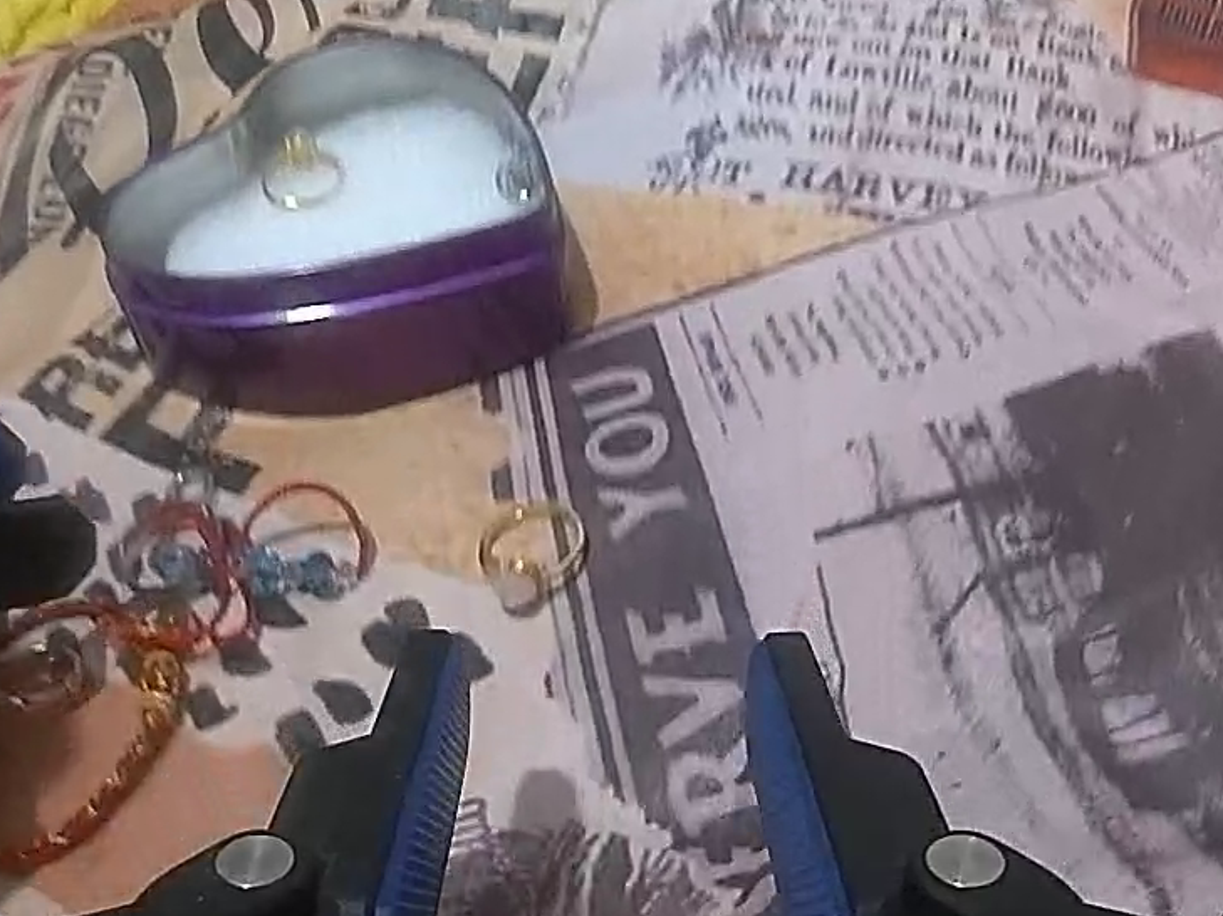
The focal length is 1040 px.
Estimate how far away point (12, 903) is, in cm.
13.1
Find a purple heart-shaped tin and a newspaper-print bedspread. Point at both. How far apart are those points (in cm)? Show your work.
Purple heart-shaped tin: pixel (359, 319), depth ≈ 19.6 cm
Newspaper-print bedspread: pixel (1131, 311), depth ≈ 19.4 cm
Gap across the image ≈ 15.6 cm
Depth gap = 19.6 - 19.4 = 0.2 cm
Straight-line distance = √(gap across the image² + depth gap²) = √(15.6² + 0.2²) = 15.6 cm
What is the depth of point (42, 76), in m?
0.318
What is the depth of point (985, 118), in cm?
23.9
